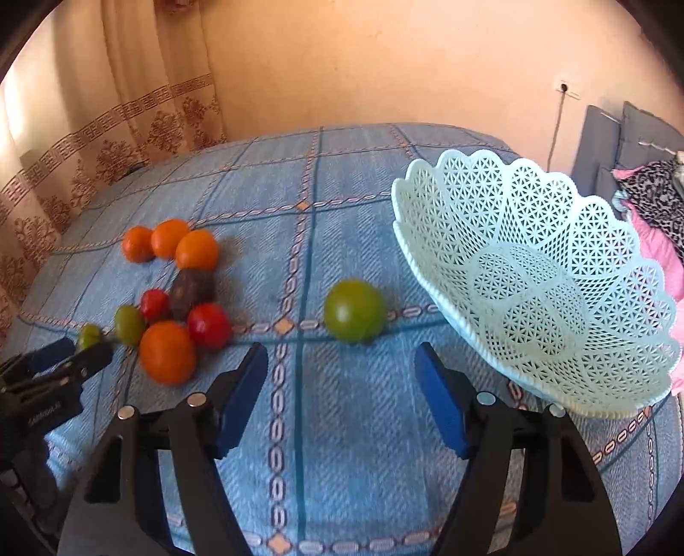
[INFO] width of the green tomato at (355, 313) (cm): 3.2
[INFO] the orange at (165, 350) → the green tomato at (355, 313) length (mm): 105
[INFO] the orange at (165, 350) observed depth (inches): 4.6
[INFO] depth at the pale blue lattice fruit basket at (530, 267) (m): 0.157
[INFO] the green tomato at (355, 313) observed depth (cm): 12.9
